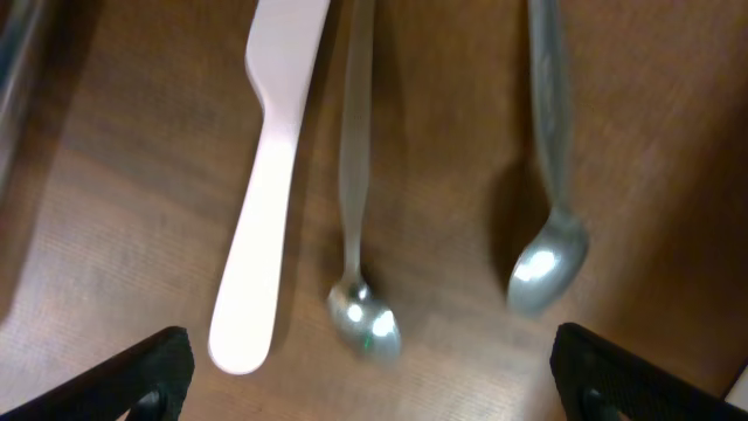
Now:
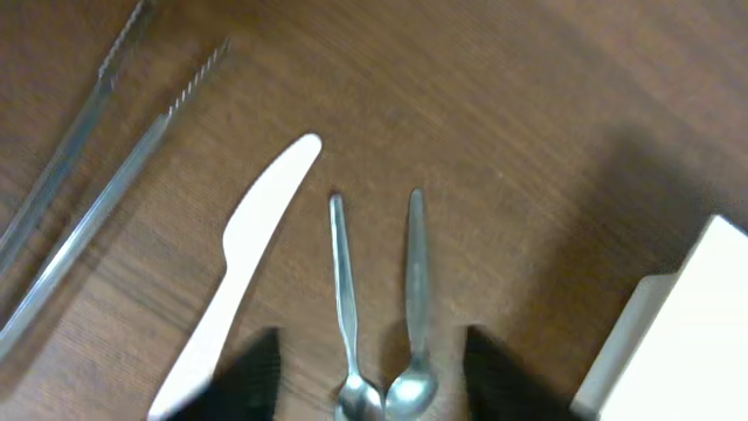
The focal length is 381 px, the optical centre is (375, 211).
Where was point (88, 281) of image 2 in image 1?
[56, 155]
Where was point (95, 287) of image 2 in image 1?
[67, 163]
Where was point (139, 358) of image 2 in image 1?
[154, 256]
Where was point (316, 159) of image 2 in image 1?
out of view
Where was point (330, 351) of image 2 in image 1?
[420, 218]
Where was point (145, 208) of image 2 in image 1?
[106, 31]
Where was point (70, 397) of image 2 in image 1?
[81, 314]
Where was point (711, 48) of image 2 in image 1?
out of view
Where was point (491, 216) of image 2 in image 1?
out of view
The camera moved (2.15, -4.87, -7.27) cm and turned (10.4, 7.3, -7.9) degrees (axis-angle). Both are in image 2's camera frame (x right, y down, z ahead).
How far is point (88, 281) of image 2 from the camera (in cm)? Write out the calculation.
Same point in image 1: (56, 155)
Lens distortion: small
Corrected for the turn = (56, 155) rotated by (-10.4, -7.3, 7.9) degrees = (-20, 171)
Disparity in y = 171 - 281 = -110 px
Pixels from centre = 171 - 211 = -40 px
Depth = (focal length * move down - pixels from centre * move ahead) / disparity = (381 * (-4.87) - (-40) * (-7.27)) / (-110) = (-1855.47 - 290.8) / (-110) = -2146.27 / (-110) = 19.5 cm
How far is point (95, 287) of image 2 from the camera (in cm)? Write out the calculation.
Same point in image 1: (67, 163)
Lens distortion: small
Corrected for the turn = (67, 163) rotated by (-10.4, -7.3, 7.9) degrees = (-10, 181)
Disparity in y = 181 - 287 = -106 px
Pixels from centre = 181 - 211 = -30 px
Depth = (focal length * move down - pixels from centre * move ahead) / disparity = (381 * (-4.87) - (-30) * (-7.27)) / (-106) = (-1855.47 - 218.1) / (-106) = -2073.57 / (-106) = 19.6 cm
